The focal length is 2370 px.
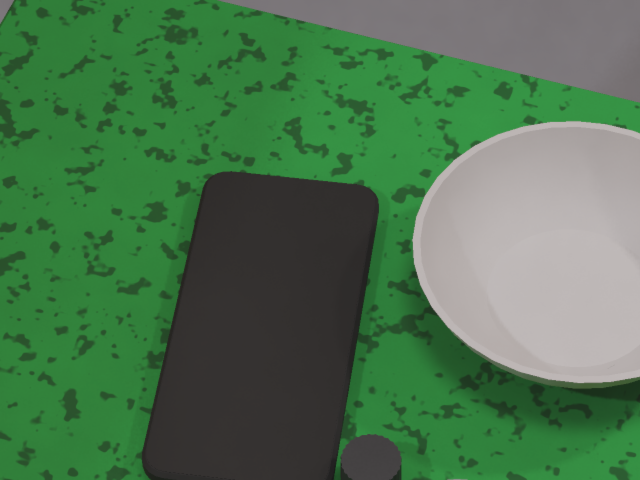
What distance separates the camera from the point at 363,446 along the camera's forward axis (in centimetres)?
90.2

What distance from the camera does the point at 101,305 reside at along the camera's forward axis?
96.5 cm

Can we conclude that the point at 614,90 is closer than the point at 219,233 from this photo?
No

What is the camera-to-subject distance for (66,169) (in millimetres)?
1010

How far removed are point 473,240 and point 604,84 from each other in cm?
118.9

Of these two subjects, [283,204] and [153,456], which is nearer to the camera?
[153,456]

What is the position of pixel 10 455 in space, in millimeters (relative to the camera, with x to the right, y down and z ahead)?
(-120, 84, 921)

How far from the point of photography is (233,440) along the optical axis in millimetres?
914

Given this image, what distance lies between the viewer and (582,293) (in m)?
0.960

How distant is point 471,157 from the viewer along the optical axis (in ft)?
3.159

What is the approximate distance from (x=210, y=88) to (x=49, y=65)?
73 millimetres

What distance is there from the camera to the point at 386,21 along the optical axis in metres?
2.184

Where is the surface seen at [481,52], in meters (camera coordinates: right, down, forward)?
(0.147, -0.171, 2.158)

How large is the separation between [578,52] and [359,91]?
3.764 feet

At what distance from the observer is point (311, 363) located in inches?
36.83

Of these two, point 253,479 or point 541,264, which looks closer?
point 253,479

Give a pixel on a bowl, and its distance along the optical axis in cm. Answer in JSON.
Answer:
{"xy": [540, 252], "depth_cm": 97.3}

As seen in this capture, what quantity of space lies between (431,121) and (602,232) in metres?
0.095
